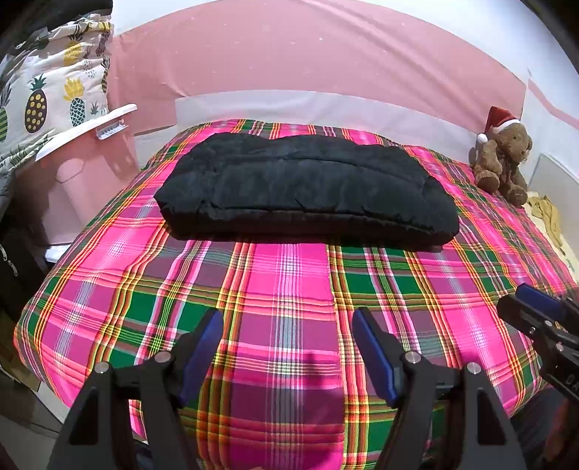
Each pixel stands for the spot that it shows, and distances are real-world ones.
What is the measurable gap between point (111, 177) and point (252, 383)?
0.655 metres

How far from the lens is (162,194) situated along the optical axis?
0.918 feet

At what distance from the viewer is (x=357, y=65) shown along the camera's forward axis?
2.235 ft

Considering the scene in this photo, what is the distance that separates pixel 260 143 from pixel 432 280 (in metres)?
0.362

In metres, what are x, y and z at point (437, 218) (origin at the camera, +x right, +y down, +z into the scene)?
(0.238, -0.031, 0.312)

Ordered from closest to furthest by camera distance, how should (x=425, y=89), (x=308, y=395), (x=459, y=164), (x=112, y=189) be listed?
1. (x=308, y=395)
2. (x=112, y=189)
3. (x=425, y=89)
4. (x=459, y=164)

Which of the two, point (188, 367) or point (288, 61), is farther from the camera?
point (288, 61)

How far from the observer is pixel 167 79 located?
2.365 ft

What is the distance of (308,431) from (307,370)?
0.062 meters

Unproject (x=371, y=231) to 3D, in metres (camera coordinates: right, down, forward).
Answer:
(0.118, -0.006, 0.313)

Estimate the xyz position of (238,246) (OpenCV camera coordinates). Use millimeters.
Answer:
(-73, 16, 320)

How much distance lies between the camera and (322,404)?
6.38 inches

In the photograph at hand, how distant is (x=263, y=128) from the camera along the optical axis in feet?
2.534

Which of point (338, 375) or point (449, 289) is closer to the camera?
point (338, 375)

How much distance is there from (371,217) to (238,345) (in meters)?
0.230

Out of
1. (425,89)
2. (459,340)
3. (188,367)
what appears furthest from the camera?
(425,89)

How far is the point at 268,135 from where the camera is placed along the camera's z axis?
0.706 m

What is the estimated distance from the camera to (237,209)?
11.22 inches

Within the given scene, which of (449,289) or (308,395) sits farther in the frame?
(449,289)

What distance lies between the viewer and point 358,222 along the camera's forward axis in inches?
11.81

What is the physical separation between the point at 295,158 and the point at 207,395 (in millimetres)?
306

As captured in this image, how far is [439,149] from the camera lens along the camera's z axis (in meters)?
0.850

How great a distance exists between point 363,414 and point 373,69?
101.4 centimetres
